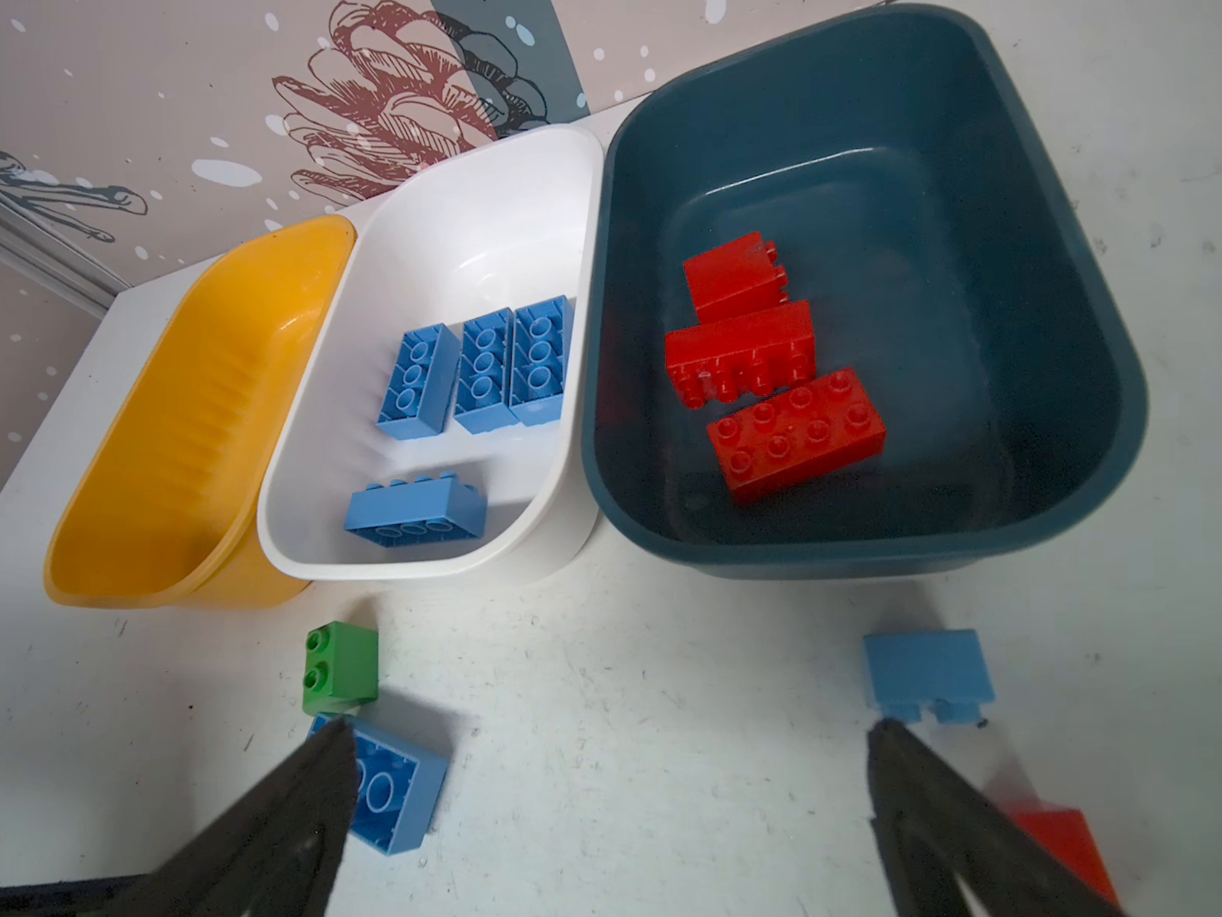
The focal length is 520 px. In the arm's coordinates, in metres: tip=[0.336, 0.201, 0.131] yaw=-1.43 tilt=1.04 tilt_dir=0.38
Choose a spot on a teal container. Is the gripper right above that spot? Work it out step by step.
Teal container: at (864, 548)
Going straight down, the gripper lands at: (729, 756)
Gap right in the picture ≈ 0.055 m
Gap up in the picture ≈ 0.046 m
Picture right, in the arm's axes = (cos(yaw), sin(yaw)) = (cos(-1.43), sin(-1.43)) = (0.140, -0.990)
Picture up, in the arm's axes = (-sin(yaw), cos(yaw)) = (0.990, 0.140)
Move = gap right × picture right + gap up × picture up = 0.055 × (0.140, -0.990) + 0.046 × (0.990, 0.140) = (0.053, -0.048) m
Goal = tip + move = (0.336, 0.201) + (0.053, -0.048) = (0.389, 0.153) m
Distance to move = √(0.053² + (-0.048)²) = 0.072 m
Lined up (within 0.02 m)? 0.072 ≥ 0.02, so no
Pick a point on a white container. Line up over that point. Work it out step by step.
White container: at (429, 567)
Going straight down, the gripper lands at: (729, 756)
Gap right in the picture ≈ -0.092 m
Gap up in the picture ≈ 0.058 m
Picture right, in the arm's axes = (cos(yaw), sin(yaw)) = (cos(-1.43), sin(-1.43)) = (0.140, -0.990)
Picture up, in the arm's axes = (-sin(yaw), cos(yaw)) = (0.990, 0.140)
Move = gap right × picture right + gap up × picture up = -0.092 × (0.140, -0.990) + 0.058 × (0.990, 0.140) = (0.045, 0.099) m
Goal = tip + move = (0.336, 0.201) + (0.045, 0.099) = (0.381, 0.300) m
Distance to move = √(0.045² + 0.099²) = 0.109 m
Lined up to begin with (within 0.02 m)? 0.109 ≥ 0.02, so no
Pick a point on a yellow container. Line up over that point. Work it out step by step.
Yellow container: at (143, 475)
Going straight down, the gripper lands at: (729, 756)
Gap right in the picture ≈ -0.354 m
Gap up in the picture ≈ 0.154 m
Picture right, in the arm's axes = (cos(yaw), sin(yaw)) = (cos(-1.43), sin(-1.43)) = (0.140, -0.990)
Picture up, in the arm's axes = (-sin(yaw), cos(yaw)) = (0.990, 0.140)
Move = gap right × picture right + gap up × picture up = -0.354 × (0.140, -0.990) + 0.154 × (0.990, 0.140) = (0.103, 0.372) m
Goal = tip + move = (0.336, 0.201) + (0.103, 0.372) = (0.439, 0.573) m
Distance to move = √(0.103² + 0.372²) = 0.386 m
Lined up to begin with (within 0.02 m)? 0.386 ≥ 0.02, so no
